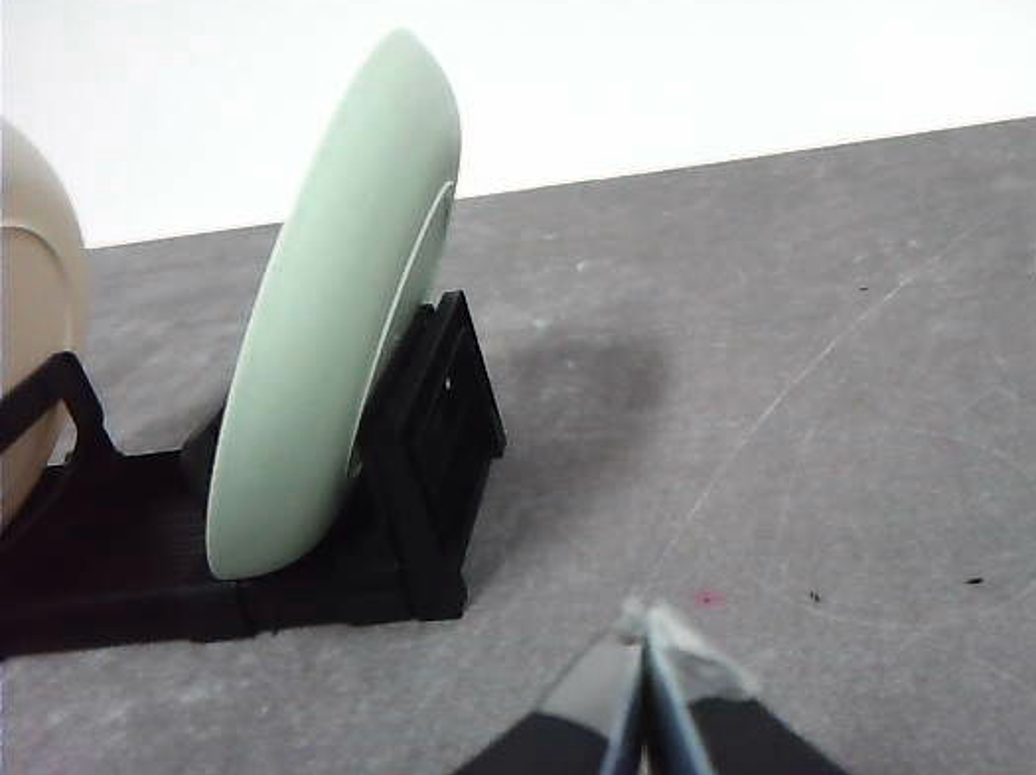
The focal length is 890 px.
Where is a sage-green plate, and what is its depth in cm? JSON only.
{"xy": [352, 265], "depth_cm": 24.0}
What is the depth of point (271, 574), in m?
0.317
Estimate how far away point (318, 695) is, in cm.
29.9
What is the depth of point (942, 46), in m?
0.678
